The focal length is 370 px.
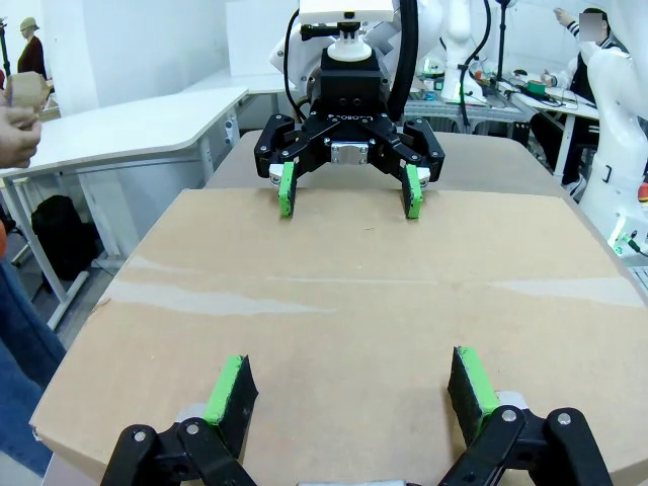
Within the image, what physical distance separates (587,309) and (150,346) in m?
0.231

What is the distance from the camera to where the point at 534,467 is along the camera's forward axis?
0.268 ft

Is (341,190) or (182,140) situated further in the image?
(182,140)

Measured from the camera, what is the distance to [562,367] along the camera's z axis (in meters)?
0.139

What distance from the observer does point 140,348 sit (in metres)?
0.159

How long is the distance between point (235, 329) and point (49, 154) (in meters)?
1.016

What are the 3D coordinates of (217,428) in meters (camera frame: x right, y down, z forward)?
(-0.032, 0.053, 0.097)

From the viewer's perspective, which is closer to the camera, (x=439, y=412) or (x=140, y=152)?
(x=439, y=412)

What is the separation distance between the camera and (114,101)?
1.414 meters

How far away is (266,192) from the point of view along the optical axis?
0.988ft

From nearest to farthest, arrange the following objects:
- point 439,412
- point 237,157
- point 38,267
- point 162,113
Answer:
point 439,412, point 237,157, point 162,113, point 38,267

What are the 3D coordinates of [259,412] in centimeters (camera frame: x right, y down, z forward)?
(-2.5, 6.5, 13.4)

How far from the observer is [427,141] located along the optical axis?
0.920ft

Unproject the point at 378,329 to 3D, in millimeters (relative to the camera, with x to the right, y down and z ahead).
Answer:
(25, 38, 168)

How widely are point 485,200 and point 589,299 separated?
13.1cm

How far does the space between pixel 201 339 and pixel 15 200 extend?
1586 mm

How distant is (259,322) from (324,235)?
0.080m

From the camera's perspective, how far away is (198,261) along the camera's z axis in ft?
0.700

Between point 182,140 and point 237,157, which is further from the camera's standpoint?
point 182,140

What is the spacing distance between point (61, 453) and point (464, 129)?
1.725 metres

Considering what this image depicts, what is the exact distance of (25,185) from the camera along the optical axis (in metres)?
1.663

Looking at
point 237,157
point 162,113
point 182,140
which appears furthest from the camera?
point 162,113

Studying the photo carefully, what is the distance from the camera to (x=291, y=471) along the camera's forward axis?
114mm
